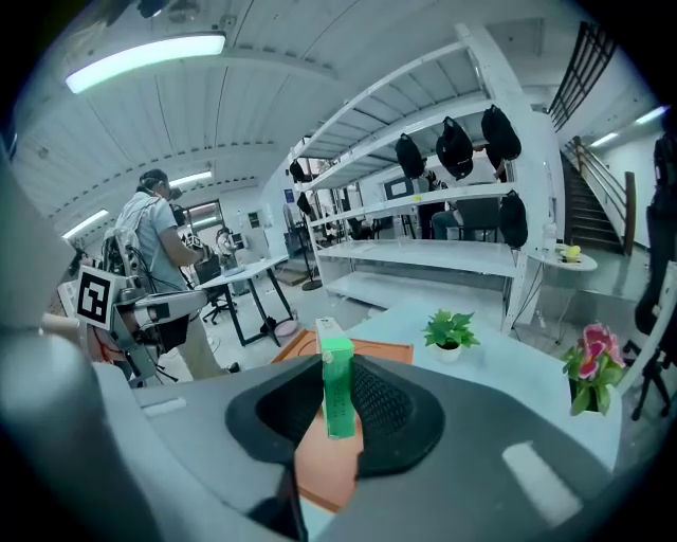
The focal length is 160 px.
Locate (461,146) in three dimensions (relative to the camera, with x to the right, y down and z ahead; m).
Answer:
(0.581, -0.597, 0.508)

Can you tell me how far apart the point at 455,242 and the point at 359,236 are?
1892 millimetres

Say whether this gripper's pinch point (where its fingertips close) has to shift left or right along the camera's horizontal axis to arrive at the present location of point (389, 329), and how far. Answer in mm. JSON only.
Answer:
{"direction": "right", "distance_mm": 147}

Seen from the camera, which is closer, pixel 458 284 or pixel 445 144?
pixel 445 144

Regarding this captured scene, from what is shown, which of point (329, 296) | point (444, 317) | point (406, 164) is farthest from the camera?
point (329, 296)

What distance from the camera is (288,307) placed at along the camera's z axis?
1.725 m

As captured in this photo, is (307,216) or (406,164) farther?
(307,216)

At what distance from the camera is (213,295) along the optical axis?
2.057m

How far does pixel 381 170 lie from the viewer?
1.539m

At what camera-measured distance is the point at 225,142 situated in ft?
6.383

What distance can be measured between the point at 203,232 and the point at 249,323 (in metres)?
3.483

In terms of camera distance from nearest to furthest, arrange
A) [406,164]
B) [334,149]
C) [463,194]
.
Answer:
[463,194]
[406,164]
[334,149]

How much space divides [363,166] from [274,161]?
3003 millimetres

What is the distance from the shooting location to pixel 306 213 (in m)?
1.807

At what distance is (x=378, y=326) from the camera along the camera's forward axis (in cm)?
42.3

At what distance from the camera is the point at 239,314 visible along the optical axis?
2.295 meters

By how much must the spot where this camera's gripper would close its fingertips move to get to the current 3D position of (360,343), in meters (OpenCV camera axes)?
(0.051, 0.081, 0.185)

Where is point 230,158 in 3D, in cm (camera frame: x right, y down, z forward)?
(-217.2, -235.3, 243.5)

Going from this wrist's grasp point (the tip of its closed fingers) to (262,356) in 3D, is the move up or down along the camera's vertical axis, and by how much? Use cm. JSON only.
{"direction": "down", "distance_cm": 73.3}

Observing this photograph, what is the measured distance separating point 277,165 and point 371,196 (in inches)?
201.20

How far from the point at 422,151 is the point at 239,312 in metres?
3.160

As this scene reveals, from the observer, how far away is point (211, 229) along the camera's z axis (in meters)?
3.695

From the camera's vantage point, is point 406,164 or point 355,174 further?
point 355,174

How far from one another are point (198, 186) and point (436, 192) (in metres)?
4.896

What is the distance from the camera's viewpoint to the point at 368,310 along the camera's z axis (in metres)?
1.704

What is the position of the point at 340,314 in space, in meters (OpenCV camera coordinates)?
(0.032, 0.462, 1.767)

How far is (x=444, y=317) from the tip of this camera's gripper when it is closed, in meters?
0.284
